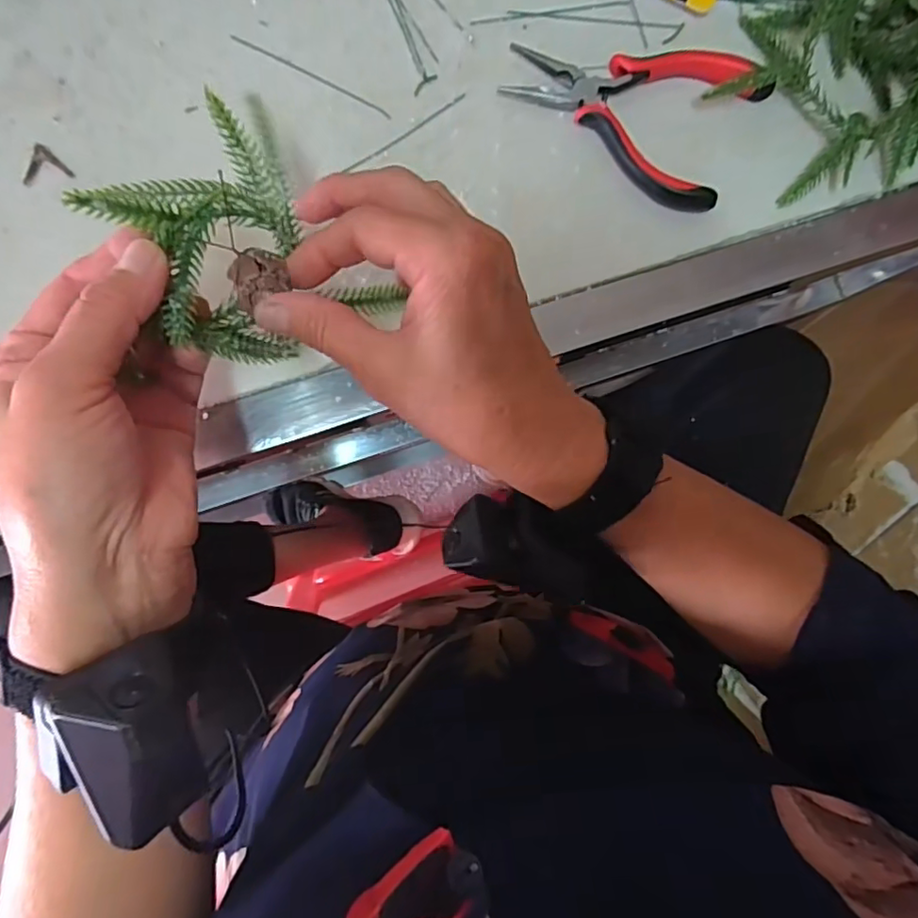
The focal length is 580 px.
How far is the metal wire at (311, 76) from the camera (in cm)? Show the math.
Edges: (231, 35), (390, 115)
Real size across the view ≈ 9.3 cm
Apparent size = sqrt((390 - 231)^2 + (115 - 35)^2) = 178 px
Depth = focal length * real size / apparent size = 580 * 9.3 / 178 = 30.3 cm
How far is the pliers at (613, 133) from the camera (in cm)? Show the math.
Edges: (510, 44), (715, 203)
Real size across the view ≈ 13.7 cm
Apparent size = sqrt((715 - 510)^2 + (203 - 44)^2) = 259 px
Depth = focal length * real size / apparent size = 580 * 13.7 / 259 = 30.7 cm
